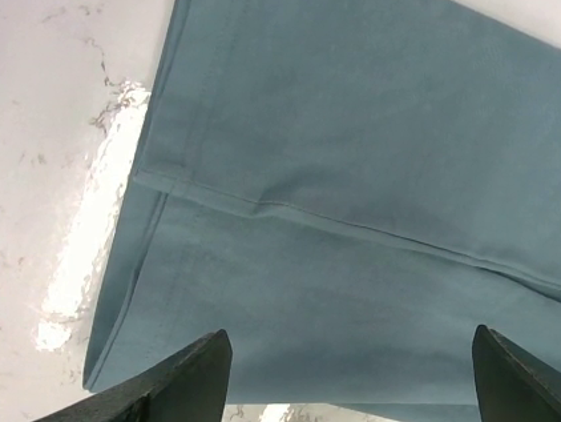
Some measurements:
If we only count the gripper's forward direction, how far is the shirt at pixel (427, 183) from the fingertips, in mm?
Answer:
144
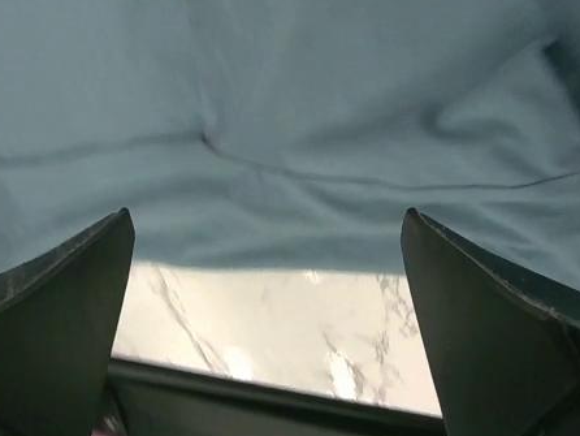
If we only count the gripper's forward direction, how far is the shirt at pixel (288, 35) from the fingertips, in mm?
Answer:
170
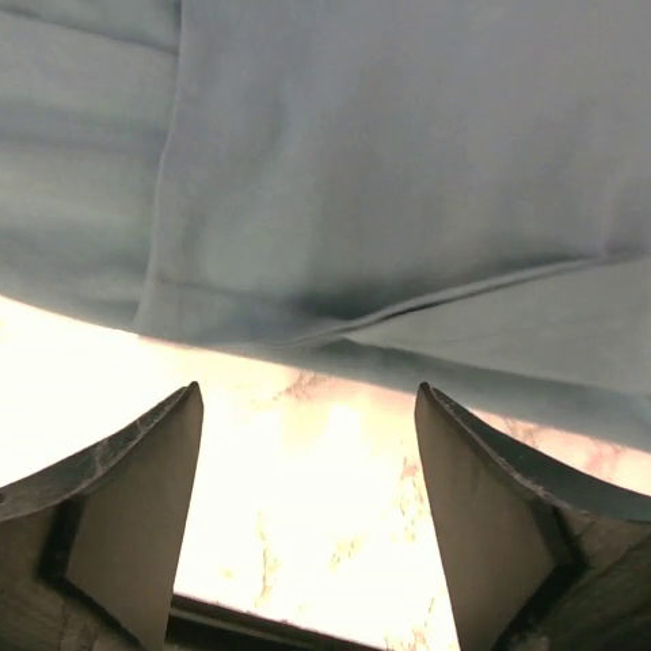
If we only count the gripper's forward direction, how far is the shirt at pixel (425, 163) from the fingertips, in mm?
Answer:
92
